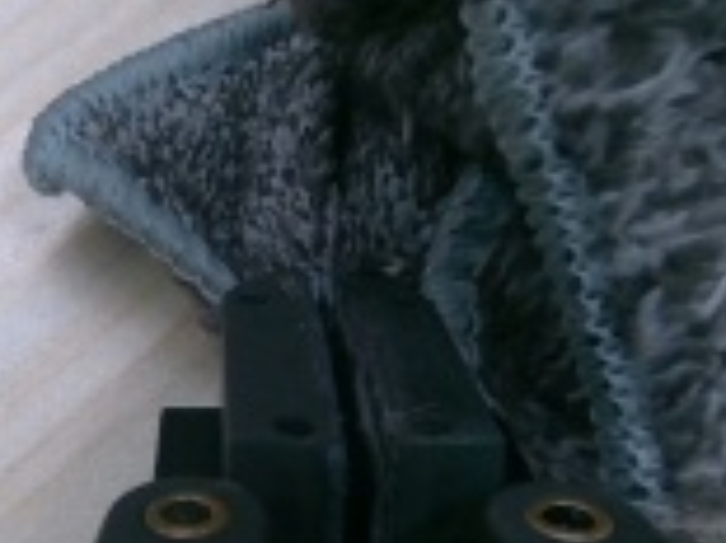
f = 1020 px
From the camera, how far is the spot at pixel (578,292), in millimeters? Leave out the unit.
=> 89
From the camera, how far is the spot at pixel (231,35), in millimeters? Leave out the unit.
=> 98
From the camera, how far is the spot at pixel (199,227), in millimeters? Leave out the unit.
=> 98
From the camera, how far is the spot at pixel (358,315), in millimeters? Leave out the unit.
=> 91
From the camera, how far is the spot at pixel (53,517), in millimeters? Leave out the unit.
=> 107
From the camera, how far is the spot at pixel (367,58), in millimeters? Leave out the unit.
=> 94
